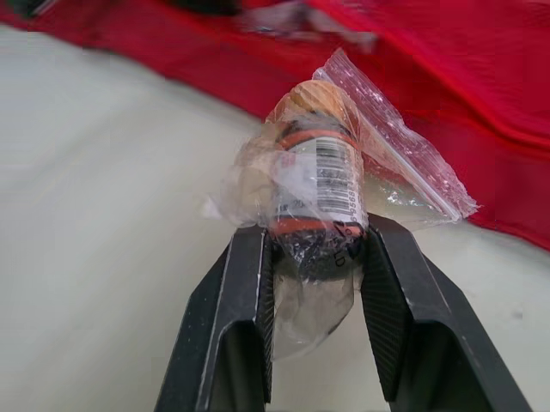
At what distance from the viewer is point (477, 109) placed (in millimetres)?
132

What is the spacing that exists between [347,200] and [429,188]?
43 millimetres

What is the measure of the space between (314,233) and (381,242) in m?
0.01

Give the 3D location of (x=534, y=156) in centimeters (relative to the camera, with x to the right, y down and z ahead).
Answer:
(9.8, -1.9, 12.6)

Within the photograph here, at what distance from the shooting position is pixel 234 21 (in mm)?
172

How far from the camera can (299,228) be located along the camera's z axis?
7.9 cm

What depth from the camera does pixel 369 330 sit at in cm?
8.0

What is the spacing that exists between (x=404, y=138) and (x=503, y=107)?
0.06 meters

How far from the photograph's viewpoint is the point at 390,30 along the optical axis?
15.2 centimetres

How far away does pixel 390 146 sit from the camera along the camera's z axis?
11.1 centimetres

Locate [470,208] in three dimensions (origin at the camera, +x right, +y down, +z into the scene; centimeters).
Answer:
(6.8, 0.0, 11.7)

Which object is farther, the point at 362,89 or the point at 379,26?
the point at 379,26

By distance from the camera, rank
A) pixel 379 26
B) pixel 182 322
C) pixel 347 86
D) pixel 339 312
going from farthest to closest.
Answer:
pixel 379 26 > pixel 347 86 > pixel 339 312 > pixel 182 322

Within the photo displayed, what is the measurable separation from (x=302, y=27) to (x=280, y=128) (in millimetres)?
92

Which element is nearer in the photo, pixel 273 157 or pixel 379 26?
pixel 273 157

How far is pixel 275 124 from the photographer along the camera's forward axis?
0.10 meters

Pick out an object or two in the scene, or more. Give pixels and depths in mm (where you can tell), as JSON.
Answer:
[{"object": "red pouch", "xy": [481, 77]}, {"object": "small cylindrical bottle", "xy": [317, 176], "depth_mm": 85}, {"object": "crinkled clear bag", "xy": [404, 164]}]

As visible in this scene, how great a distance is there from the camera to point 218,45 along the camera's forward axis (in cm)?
16.5
